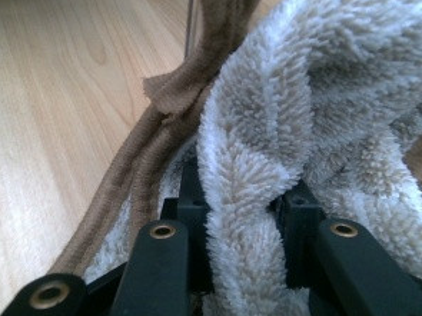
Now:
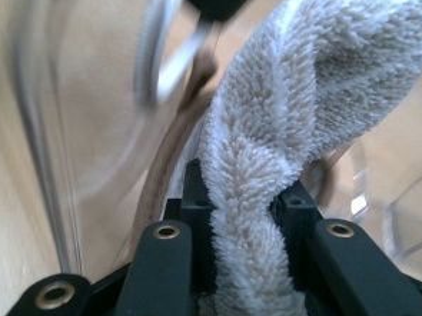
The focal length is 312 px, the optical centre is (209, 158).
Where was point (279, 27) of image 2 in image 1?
moved
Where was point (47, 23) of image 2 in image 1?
out of view
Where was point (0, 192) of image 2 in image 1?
[33, 165]
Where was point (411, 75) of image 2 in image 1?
moved
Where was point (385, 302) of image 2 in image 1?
on the gripper
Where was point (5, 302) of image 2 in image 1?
hidden
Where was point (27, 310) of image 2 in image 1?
on the gripper
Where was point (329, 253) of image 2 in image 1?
on the gripper
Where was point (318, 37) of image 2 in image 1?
moved
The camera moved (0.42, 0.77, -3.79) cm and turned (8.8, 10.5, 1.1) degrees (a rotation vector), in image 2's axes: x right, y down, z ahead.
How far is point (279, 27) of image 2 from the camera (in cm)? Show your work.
Match in image 1: it moved, so can't triangulate
Estimated depth ~ 7.5 cm
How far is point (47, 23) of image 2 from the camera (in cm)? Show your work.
Match in image 1: out of view, so can't triangulate
Estimated depth ~ 26.7 cm
